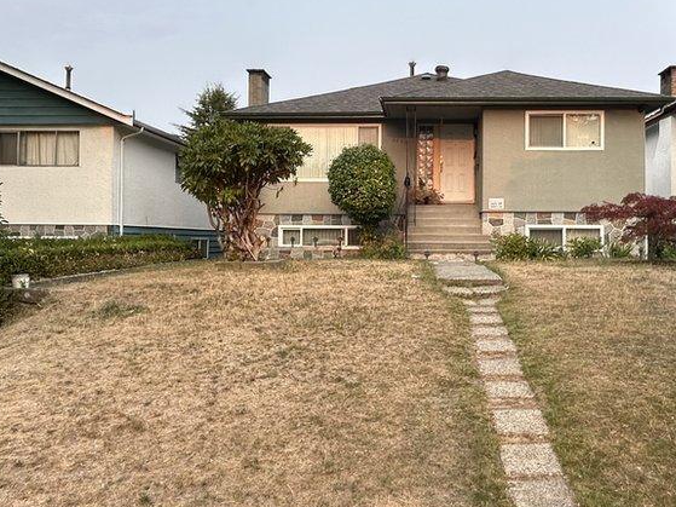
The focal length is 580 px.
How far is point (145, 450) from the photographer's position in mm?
4395

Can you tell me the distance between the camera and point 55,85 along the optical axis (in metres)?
15.3

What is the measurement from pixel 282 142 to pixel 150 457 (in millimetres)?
7953

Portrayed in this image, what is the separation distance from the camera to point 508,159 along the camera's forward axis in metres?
13.9

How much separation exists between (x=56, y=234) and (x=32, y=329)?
8.88 m

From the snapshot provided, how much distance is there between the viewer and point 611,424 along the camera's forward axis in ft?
13.7

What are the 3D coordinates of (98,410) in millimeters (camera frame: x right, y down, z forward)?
(-1974, 1308, 5100)

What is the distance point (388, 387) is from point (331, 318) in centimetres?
212

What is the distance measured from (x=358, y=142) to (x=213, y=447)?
38.4 ft

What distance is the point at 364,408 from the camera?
4746mm

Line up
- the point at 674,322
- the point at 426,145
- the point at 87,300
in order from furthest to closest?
1. the point at 426,145
2. the point at 87,300
3. the point at 674,322

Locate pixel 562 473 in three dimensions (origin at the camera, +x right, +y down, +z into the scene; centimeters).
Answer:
(148, 144, 370)

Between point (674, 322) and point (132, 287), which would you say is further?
point (132, 287)

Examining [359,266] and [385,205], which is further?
[385,205]

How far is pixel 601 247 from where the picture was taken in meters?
13.2

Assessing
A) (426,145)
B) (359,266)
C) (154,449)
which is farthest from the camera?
(426,145)

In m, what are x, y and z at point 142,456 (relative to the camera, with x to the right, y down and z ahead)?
(-1.37, 1.44, 4.32)

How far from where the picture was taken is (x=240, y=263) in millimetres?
11991

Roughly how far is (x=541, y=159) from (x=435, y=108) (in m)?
2.88

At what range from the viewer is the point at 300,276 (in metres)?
9.70

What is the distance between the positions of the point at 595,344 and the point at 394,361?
6.85ft

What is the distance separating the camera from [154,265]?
1375cm

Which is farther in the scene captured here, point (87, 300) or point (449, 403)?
point (87, 300)
